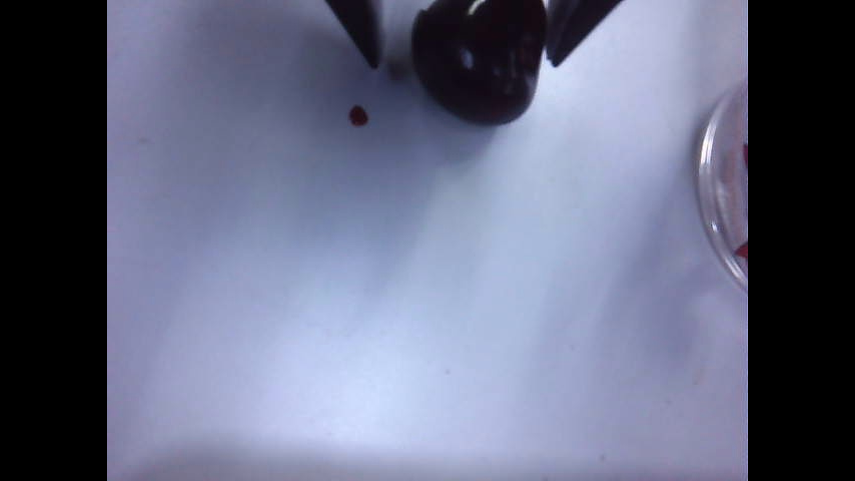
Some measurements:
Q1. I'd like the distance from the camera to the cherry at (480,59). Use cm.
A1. 9.1cm.

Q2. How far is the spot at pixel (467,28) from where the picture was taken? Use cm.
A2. 9.1cm.

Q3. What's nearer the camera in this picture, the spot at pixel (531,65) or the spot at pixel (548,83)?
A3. The spot at pixel (531,65).

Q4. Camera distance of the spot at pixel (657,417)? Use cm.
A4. 11.8cm.

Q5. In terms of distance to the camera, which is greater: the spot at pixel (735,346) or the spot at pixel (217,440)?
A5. The spot at pixel (735,346).

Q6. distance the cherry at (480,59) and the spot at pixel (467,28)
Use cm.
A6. 0.7cm.

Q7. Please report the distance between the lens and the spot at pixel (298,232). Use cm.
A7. 10.3cm.

